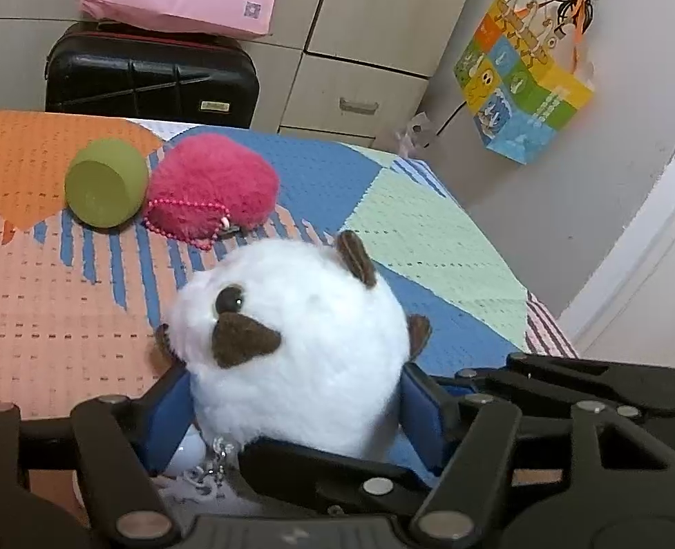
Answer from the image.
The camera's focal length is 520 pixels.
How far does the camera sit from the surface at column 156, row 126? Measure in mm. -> ~306 mm.
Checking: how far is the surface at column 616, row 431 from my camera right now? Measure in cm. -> ~8.5 cm.
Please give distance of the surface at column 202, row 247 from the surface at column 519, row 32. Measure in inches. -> ~31.0 in.
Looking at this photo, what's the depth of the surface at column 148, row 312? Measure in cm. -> ~20.1 cm.
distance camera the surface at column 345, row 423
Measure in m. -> ~0.136 m.
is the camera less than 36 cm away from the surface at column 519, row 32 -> No.
